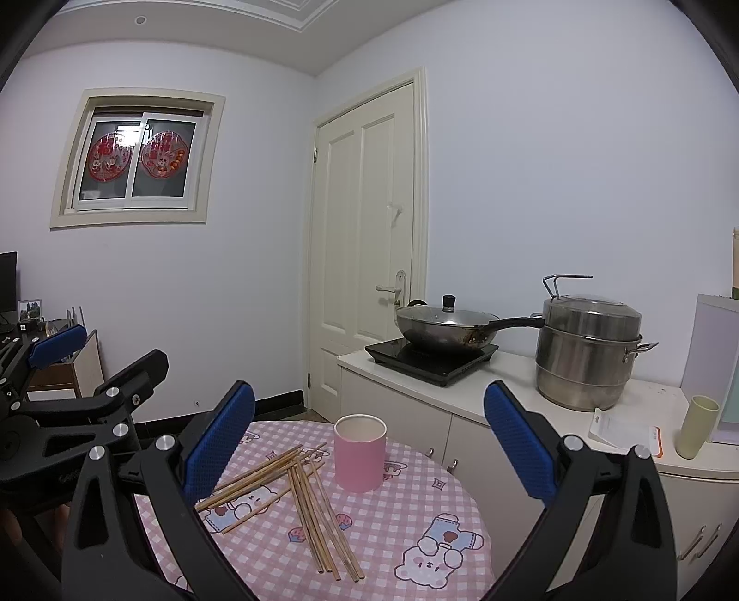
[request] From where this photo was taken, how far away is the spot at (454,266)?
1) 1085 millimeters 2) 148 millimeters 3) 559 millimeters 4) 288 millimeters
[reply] 1)
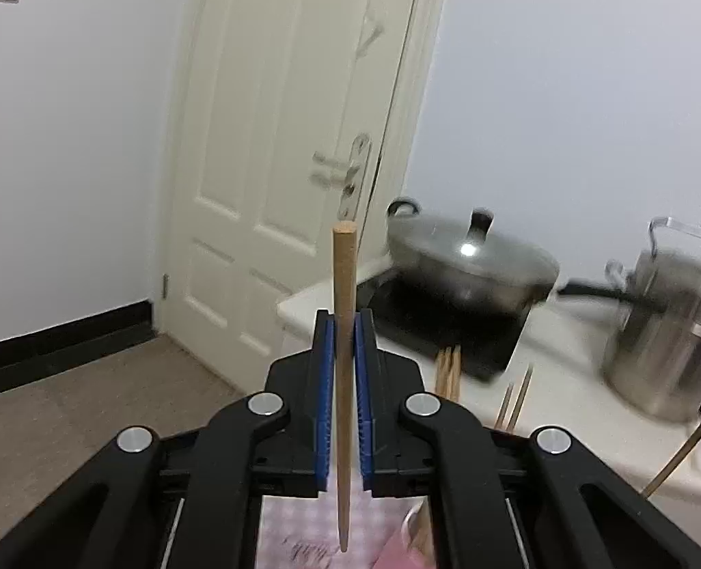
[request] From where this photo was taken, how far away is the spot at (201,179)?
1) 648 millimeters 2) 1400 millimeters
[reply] 2)
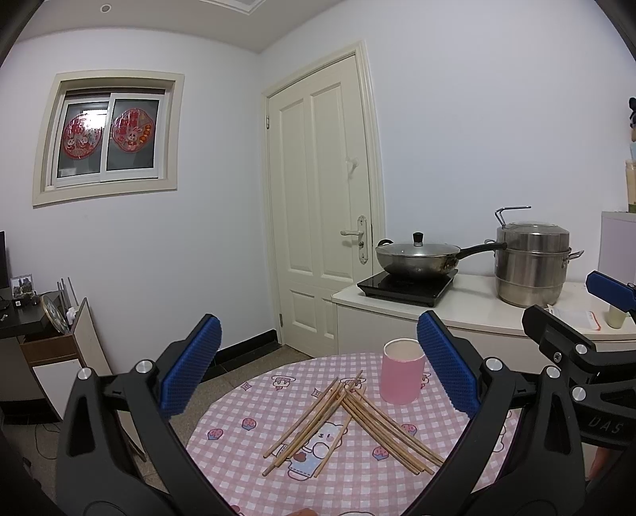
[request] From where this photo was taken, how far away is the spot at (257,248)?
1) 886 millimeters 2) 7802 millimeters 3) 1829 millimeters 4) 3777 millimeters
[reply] 3)
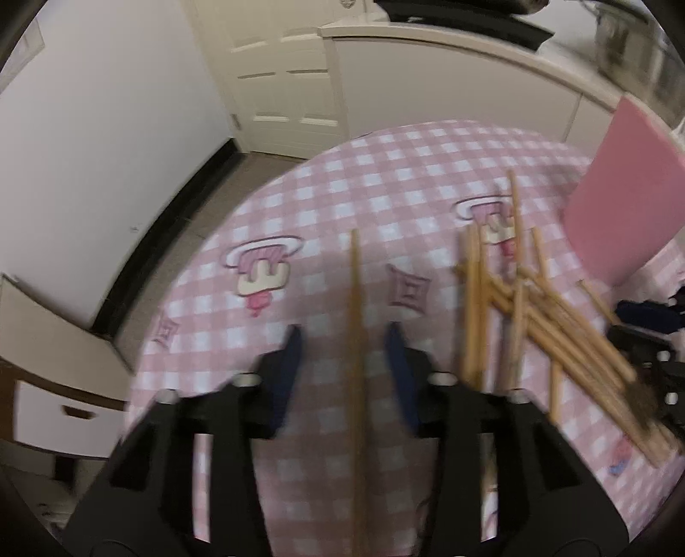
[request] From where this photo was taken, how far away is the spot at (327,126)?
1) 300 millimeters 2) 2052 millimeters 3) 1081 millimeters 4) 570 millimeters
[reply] 3)
